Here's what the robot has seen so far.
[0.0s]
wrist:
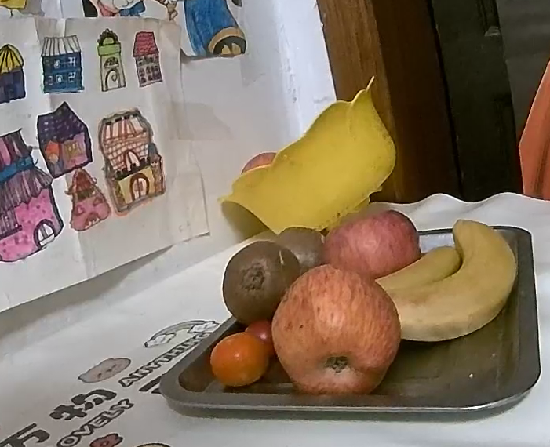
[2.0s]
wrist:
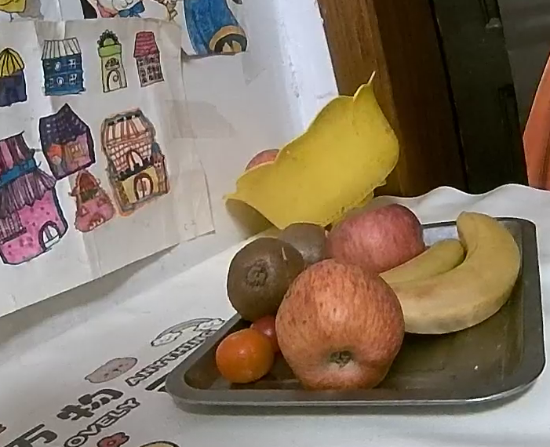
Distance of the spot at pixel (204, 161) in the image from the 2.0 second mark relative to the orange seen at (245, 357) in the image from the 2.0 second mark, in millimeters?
It comes to 405 mm.
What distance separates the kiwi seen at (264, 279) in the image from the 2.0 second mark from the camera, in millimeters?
367 mm, roughly.
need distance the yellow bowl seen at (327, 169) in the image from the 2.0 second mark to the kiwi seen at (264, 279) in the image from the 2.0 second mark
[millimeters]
I get 253 mm.
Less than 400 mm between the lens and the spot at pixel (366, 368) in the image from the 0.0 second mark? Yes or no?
yes
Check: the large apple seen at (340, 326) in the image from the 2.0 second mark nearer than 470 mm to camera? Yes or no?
yes
